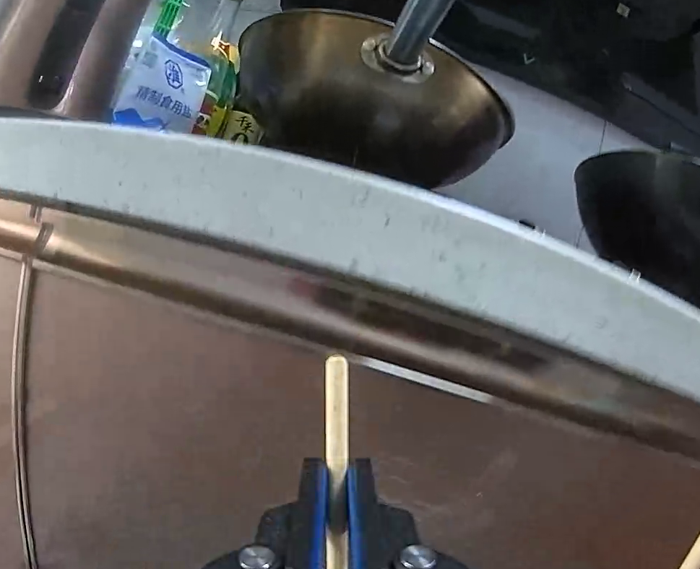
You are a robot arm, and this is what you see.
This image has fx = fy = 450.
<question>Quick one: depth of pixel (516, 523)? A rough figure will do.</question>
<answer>Around 0.21 metres</answer>
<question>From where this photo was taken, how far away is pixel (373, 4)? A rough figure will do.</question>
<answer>Around 0.68 metres</answer>
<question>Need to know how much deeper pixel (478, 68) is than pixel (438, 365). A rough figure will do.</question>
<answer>Around 0.54 metres</answer>
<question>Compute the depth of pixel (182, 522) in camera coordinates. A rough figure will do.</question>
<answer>Around 0.22 metres</answer>
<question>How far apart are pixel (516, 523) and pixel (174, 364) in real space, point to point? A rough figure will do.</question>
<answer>Around 0.20 metres</answer>
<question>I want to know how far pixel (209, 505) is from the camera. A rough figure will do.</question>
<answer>Around 0.22 metres</answer>
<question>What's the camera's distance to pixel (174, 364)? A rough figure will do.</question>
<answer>Around 0.21 metres</answer>
